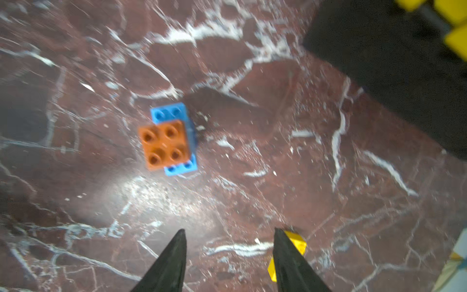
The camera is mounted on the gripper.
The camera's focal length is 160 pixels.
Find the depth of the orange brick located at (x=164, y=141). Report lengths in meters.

0.124 m

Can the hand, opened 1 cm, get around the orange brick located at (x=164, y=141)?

no

